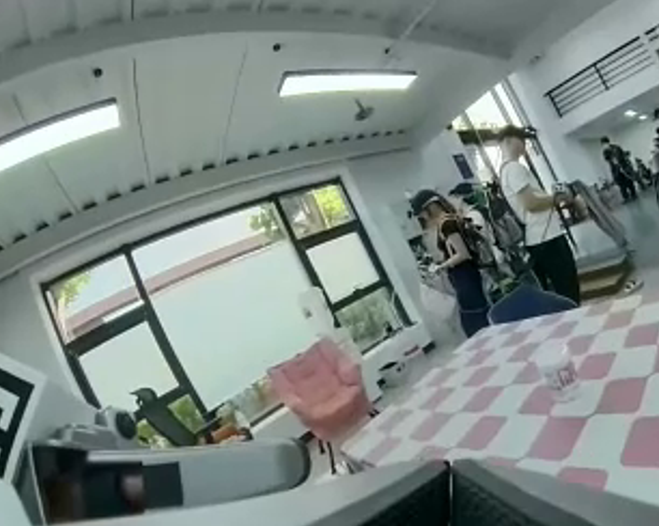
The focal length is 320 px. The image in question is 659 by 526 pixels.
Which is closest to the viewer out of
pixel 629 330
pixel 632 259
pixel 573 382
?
pixel 573 382

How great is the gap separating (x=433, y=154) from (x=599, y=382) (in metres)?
4.973

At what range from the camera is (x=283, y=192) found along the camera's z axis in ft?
13.584

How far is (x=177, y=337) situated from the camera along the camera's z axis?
3363mm

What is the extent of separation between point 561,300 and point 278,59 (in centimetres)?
254.4

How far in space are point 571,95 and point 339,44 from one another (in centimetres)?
501.4

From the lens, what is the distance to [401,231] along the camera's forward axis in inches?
144.98

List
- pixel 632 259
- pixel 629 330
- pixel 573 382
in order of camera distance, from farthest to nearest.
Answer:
pixel 632 259
pixel 629 330
pixel 573 382

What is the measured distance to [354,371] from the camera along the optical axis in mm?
2494

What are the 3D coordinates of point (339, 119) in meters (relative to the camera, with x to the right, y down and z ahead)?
(0.046, -1.611, 3.670)

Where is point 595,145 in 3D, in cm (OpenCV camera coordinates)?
(452.3, -233.0, 438.6)

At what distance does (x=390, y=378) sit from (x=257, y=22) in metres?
3.258

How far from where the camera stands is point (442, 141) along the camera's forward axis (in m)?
4.960

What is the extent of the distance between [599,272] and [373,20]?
3.185 m

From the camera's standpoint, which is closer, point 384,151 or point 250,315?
point 250,315

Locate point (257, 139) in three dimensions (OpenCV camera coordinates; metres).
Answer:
(-0.769, -1.246, 3.421)

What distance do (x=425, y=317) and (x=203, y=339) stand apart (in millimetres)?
2494

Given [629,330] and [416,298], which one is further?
[416,298]

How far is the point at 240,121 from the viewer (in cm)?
302.4

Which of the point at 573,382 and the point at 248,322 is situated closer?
the point at 573,382

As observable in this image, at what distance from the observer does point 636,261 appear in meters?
2.496

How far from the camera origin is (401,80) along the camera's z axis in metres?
2.572

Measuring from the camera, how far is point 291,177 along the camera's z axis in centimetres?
404.4
